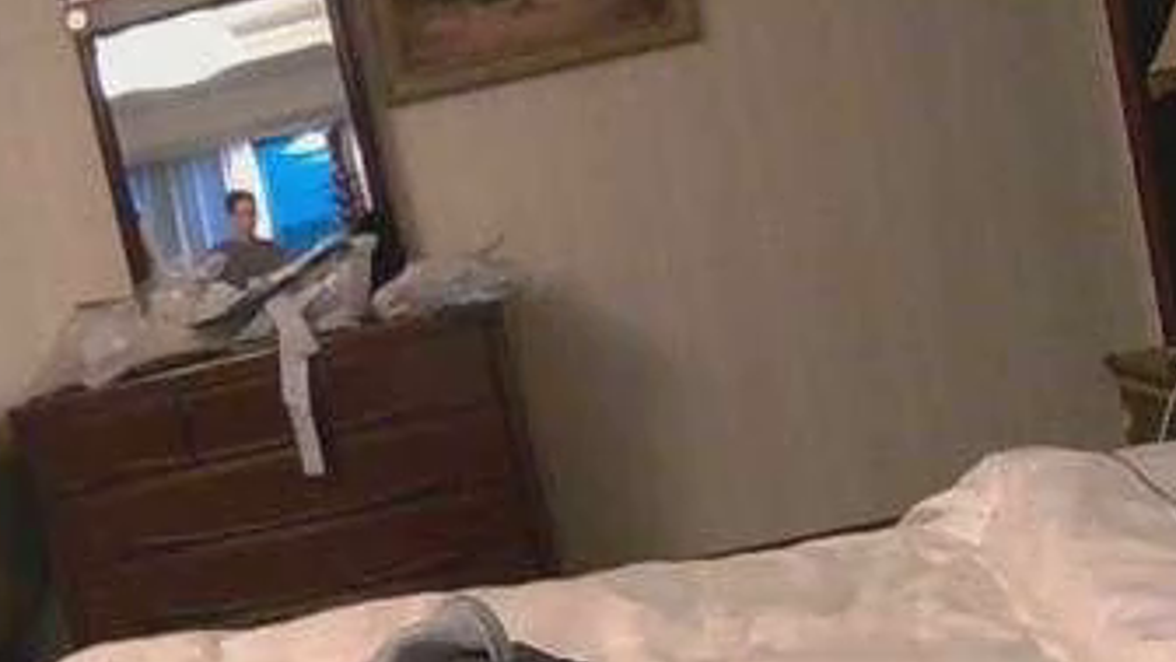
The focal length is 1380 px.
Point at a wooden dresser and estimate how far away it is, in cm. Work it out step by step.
Location: (187, 520)
Endpoints: (46, 527), (525, 438)
Apparent size = √((525 − 46)² + (527 − 438)²) = 487 px
Actual size ≈ 114.5 cm
Depth = focal length × actual size ÷ apparent size = 1380 × 114.5 ÷ 487 = 324.5 cm
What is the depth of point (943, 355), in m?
3.498
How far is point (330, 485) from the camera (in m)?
3.158
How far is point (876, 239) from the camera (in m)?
3.480
